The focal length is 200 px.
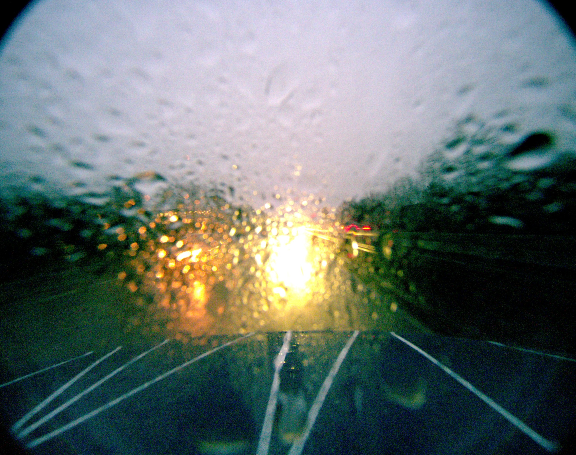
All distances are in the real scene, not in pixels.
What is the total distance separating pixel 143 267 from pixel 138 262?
195cm

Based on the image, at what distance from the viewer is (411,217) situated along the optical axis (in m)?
37.3

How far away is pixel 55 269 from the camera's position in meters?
9.97

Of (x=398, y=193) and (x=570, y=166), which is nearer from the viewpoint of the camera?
(x=570, y=166)

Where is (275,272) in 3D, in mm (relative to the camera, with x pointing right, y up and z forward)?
(-511, -1618, 7651)

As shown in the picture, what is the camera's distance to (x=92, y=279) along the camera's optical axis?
7427mm

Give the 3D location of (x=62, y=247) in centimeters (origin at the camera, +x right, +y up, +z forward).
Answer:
(-1440, -112, 1283)

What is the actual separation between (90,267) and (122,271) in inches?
104

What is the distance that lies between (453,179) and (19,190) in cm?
4370

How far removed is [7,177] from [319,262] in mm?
19201

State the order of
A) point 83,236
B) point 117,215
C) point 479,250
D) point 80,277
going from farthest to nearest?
point 117,215 → point 83,236 → point 80,277 → point 479,250

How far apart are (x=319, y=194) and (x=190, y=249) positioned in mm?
13959

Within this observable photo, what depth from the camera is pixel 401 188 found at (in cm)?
4272

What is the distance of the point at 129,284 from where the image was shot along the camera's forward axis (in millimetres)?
6593

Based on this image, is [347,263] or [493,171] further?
[493,171]

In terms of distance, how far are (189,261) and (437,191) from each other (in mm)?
40174

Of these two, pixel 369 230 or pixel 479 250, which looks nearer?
pixel 479 250

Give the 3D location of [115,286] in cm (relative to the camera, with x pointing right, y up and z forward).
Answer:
(-552, -180, 641)

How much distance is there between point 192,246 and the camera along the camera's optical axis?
9.45 metres

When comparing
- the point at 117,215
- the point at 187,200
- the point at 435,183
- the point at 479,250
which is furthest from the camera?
the point at 187,200

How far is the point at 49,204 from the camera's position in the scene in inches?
513

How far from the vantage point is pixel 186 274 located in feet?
25.6

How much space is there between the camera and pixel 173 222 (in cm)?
3146
